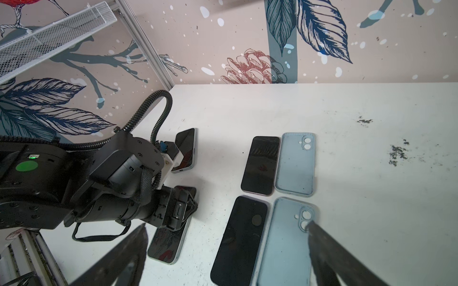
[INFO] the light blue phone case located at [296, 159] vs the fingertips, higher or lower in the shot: higher
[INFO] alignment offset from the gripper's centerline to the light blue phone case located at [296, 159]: 15.5 cm right, 11.1 cm down
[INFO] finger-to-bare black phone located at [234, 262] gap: 23.8 cm
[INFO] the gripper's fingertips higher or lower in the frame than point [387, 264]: higher
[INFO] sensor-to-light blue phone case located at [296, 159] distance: 36.8 cm
